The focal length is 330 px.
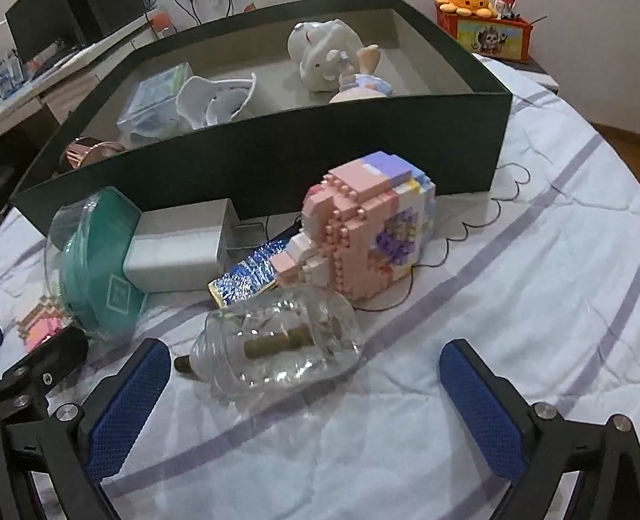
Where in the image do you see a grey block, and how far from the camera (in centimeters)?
(181, 243), 13.4 centimeters

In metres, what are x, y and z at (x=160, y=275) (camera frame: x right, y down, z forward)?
(-0.070, 0.007, 0.133)

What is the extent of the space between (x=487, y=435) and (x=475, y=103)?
11.7cm

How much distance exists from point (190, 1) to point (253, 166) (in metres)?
1.388

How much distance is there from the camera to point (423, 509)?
0.259ft

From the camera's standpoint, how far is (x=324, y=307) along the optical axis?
0.328 ft

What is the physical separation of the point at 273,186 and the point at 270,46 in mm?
226

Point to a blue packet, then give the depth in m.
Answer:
(251, 275), 0.128 m

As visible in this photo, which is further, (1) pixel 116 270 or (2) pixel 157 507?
(1) pixel 116 270

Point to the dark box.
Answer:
(363,152)

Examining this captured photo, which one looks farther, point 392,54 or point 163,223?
point 392,54

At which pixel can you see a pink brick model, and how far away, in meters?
(363, 232), 0.097 meters

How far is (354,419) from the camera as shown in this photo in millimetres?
101

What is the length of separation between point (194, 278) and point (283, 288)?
5.1cm

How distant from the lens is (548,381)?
0.094m

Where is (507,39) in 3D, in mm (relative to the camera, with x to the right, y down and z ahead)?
(662, -747, 807)

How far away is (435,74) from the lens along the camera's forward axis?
187mm

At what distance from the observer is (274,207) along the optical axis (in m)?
0.157

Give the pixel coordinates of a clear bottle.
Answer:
[283,349]

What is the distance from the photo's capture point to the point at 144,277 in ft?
0.439

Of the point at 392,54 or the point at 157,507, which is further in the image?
the point at 392,54

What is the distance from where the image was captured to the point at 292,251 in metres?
0.103
